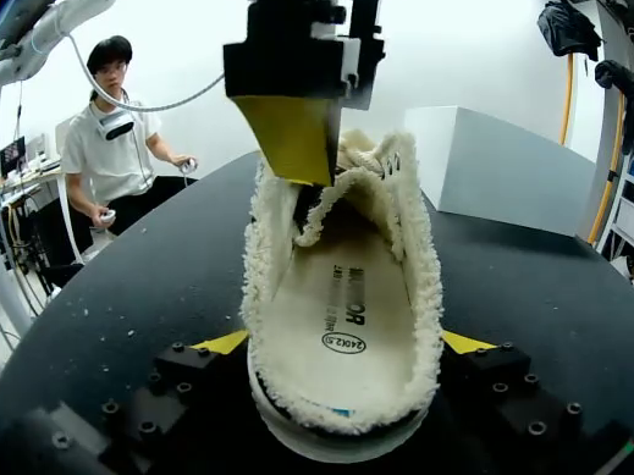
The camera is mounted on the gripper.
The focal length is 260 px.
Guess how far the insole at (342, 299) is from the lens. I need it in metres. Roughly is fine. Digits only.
0.12
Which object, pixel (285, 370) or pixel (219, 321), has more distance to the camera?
pixel (219, 321)
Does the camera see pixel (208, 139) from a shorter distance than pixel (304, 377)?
No.
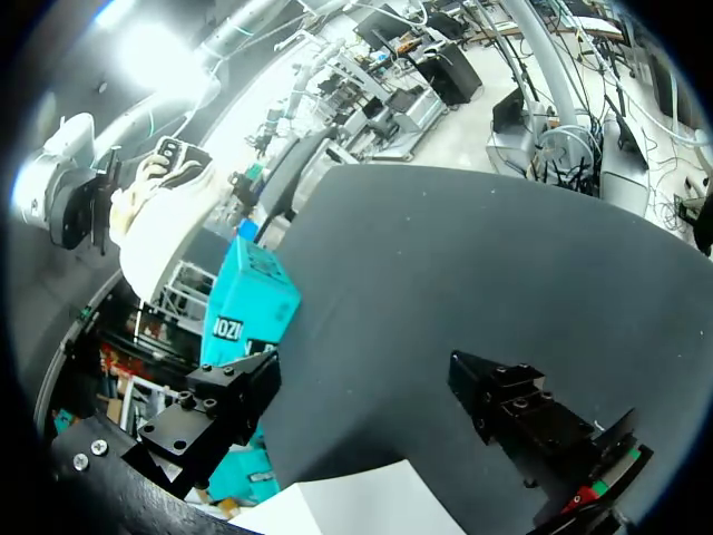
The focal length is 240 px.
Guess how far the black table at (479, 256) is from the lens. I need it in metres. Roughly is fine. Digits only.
0.25
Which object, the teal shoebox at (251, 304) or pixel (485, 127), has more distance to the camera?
pixel (485, 127)
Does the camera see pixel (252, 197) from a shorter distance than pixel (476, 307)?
No.
